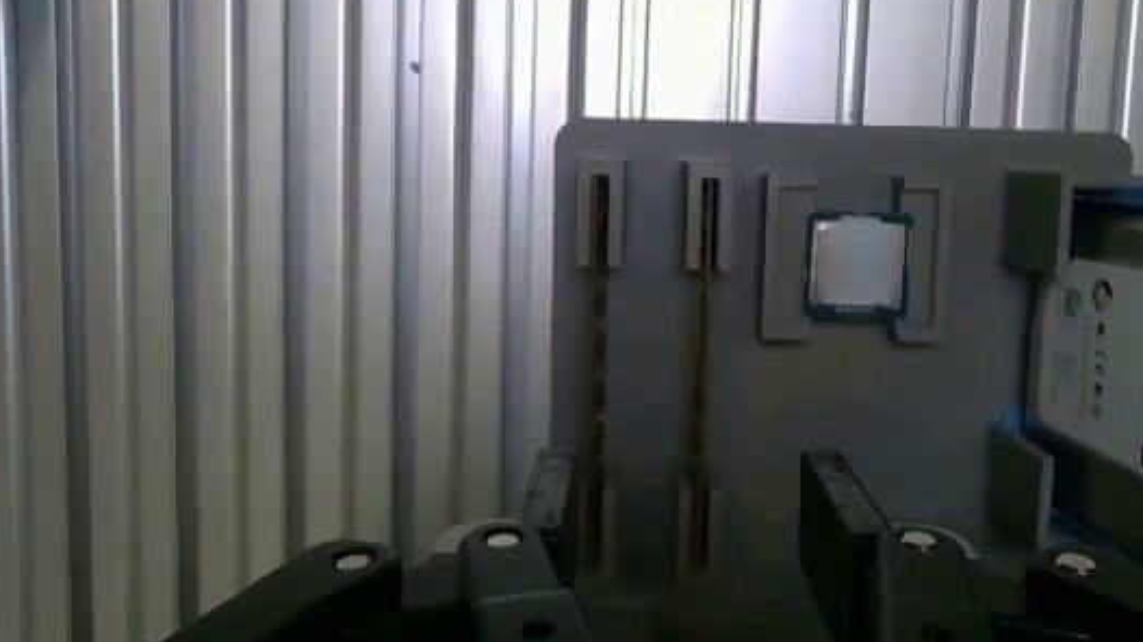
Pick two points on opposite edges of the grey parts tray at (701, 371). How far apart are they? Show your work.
Real size ≈ 16.8 cm
Edge pixels: (554, 392), (1018, 401)
Size in the image = √((1018 - 554)² + (401 - 392)²) = 464 px
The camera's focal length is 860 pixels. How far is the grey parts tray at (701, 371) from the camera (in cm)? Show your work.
Distance from the camera = focal length · real size / size in the image = 860 · 16.8 / 464 = 31.1 cm
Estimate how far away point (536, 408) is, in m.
0.315
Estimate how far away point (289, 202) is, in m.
0.306
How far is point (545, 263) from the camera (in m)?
0.309
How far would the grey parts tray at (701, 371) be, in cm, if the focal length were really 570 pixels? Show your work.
Distance from the camera = focal length · real size / size in the image = 570 · 16.8 / 464 = 20.6 cm
